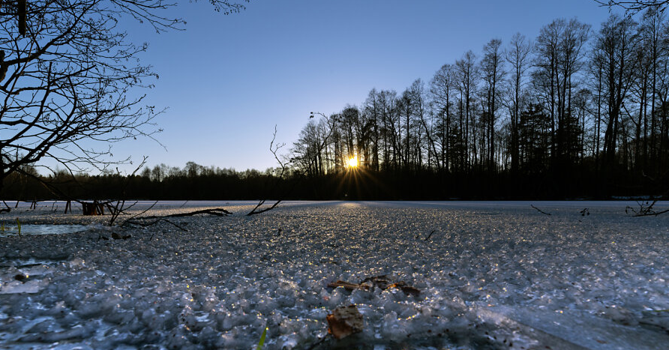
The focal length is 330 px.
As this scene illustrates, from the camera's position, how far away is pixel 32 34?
2885mm

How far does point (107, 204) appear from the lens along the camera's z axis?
380 centimetres

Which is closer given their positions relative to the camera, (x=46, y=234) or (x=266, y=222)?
(x=46, y=234)

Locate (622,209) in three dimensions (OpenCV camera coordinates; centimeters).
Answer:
(649, 77, 743)

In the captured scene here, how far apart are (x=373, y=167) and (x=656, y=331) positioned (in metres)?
29.8

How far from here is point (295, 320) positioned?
3.49ft

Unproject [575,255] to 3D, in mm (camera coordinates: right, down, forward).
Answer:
(1497, 497, 2058)

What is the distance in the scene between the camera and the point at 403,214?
5.98 metres

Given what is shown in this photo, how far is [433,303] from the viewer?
47.6 inches

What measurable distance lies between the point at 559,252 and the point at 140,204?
13.9 meters

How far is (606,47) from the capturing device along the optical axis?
19.1 meters

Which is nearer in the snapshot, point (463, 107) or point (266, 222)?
point (266, 222)

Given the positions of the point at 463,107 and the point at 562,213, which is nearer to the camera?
the point at 562,213

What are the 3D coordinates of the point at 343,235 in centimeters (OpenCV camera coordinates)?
(8, 57, 316)

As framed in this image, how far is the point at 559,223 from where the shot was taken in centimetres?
414

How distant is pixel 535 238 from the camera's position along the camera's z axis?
2792 mm

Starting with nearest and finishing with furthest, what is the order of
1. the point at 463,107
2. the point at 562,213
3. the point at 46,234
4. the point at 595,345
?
the point at 595,345 → the point at 46,234 → the point at 562,213 → the point at 463,107

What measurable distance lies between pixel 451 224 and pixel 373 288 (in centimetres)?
295

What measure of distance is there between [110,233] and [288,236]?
1.70 metres

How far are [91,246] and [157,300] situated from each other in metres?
1.59

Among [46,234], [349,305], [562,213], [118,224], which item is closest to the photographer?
[349,305]

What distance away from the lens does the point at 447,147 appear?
87.5 feet

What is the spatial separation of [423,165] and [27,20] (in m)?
27.7
